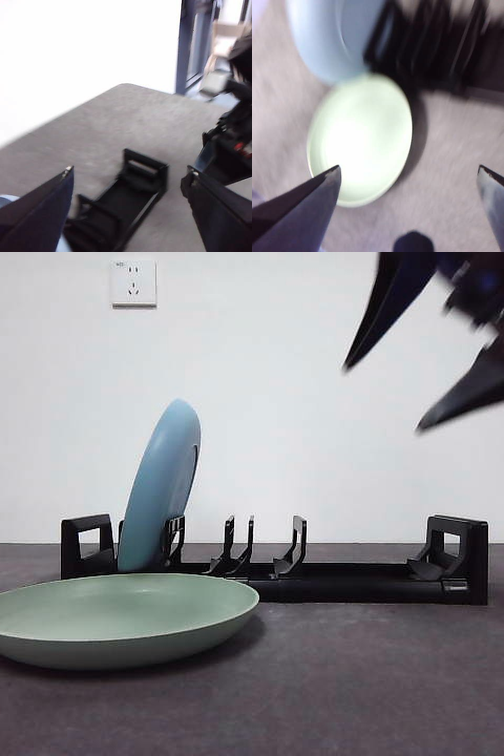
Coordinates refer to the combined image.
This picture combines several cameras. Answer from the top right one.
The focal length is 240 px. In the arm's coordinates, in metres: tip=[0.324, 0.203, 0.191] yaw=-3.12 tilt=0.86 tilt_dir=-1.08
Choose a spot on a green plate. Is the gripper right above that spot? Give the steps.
Green plate: pixel (361, 137)
Going straight down, the gripper lands at: (477, 196)
Offset right in the picture ≈ -0.178 m
Offset up in the picture ≈ 0.098 m
Picture right, in the arm's axes = (cos(yaw), sin(yaw)) = (cos(-3.12), sin(-3.12)) = (-1.000, -0.022)
Picture up, in the arm's axes = (-sin(yaw), cos(yaw)) = (0.022, -1.000)
Move = offset right × picture right + offset up × picture up = -0.178 × (-1.000, -0.022) + 0.098 × (0.022, -1.000) = (0.180, -0.094) m
Target = tip + move = (0.324, 0.203) + (0.180, -0.094) = (0.504, 0.109) m
Distance to move = √(0.180² + (-0.094)²) = 0.203 m
Lined up (within 0.02 m)? 0.203 ≥ 0.02, so no
